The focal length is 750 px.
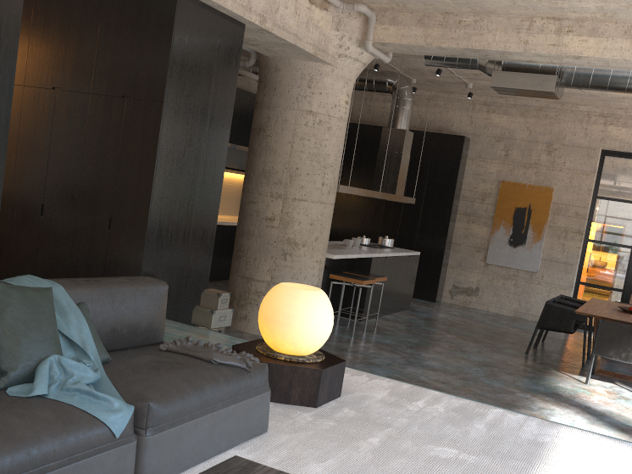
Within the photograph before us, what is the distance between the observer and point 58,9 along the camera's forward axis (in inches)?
247

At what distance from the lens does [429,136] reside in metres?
13.7

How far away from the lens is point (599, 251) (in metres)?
13.0

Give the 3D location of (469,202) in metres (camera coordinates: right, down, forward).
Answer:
(2.80, -0.63, 13.75)

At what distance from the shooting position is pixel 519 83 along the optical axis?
310 inches

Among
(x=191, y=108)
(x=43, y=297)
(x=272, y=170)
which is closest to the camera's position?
(x=43, y=297)

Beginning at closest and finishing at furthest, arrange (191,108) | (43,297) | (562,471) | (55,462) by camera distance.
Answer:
(55,462) < (43,297) < (562,471) < (191,108)

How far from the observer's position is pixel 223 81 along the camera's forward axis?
21.4 ft

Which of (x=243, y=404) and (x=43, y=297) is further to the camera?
(x=243, y=404)

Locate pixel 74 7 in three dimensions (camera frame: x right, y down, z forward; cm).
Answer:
(-197, -187, 621)

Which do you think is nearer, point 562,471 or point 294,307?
point 562,471

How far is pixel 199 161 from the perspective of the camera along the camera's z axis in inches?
251

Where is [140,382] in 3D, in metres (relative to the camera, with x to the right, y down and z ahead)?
(-0.70, 0.58, 2.98)

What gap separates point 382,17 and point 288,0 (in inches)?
54.3

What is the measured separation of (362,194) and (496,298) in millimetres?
4665

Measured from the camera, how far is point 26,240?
6.42 metres

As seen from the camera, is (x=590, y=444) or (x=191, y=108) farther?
(x=191, y=108)

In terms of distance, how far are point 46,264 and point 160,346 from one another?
3.19 metres

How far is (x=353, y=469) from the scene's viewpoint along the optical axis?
3.44m

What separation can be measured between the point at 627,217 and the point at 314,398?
1015 centimetres

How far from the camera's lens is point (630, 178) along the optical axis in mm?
12834

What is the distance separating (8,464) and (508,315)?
12.0 meters

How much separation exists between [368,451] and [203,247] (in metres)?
3.36
